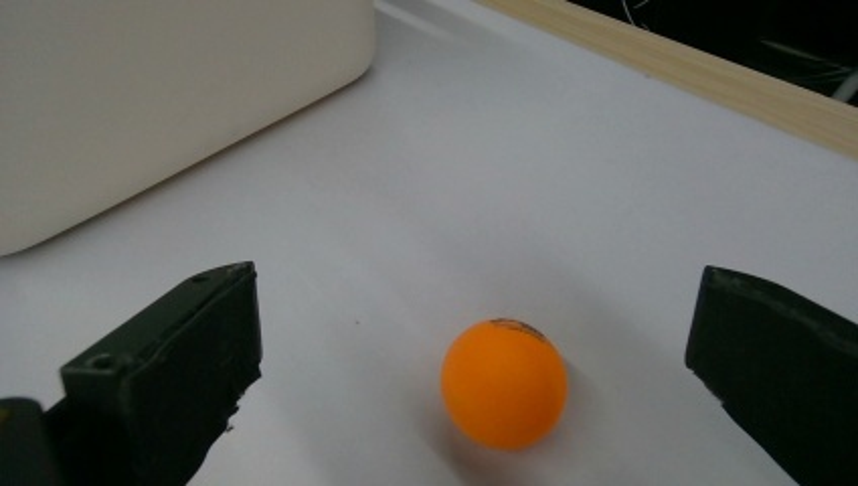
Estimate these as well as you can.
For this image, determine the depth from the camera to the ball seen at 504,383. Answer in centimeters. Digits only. 12.9
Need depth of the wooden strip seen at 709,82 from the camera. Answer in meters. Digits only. 0.312
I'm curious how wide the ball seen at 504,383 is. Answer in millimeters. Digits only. 38
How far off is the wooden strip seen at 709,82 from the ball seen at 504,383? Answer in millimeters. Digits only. 299
